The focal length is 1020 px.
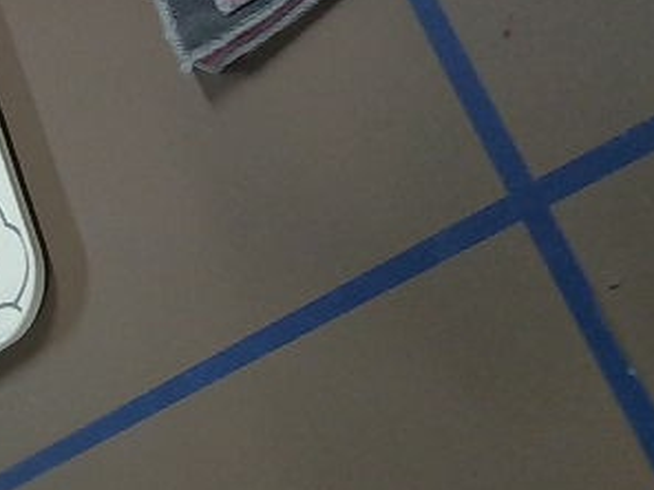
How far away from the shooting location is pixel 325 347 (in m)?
0.391

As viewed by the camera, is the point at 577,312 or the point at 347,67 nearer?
the point at 577,312

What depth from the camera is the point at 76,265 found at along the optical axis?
0.461m

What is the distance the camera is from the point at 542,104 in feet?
1.163

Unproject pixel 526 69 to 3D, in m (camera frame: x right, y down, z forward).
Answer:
(0.067, -0.060, 0.358)

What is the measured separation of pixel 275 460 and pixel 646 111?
0.184 m

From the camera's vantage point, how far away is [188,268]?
428 millimetres

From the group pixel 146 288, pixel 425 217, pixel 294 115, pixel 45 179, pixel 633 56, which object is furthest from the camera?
pixel 45 179

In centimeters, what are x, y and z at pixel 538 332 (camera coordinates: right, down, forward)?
(6.8, 2.8, 35.0)

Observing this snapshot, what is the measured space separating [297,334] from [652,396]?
129 mm

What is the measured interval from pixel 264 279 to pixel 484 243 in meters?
0.092

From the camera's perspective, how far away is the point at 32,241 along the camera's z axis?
47.2 centimetres

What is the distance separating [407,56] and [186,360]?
15.4cm

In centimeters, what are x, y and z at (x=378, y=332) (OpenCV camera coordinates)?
(1.8, 3.1, 38.0)

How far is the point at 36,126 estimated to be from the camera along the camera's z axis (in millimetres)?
483

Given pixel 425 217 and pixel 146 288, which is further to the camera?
pixel 146 288

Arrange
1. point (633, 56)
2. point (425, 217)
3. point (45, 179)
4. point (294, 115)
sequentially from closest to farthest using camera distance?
point (633, 56)
point (425, 217)
point (294, 115)
point (45, 179)

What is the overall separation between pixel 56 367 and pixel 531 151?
238 millimetres

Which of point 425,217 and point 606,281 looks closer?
point 606,281

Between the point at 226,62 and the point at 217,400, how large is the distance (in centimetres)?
14.0

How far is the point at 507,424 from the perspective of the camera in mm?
353

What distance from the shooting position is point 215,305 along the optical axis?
419 mm

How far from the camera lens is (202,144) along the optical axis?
0.429m
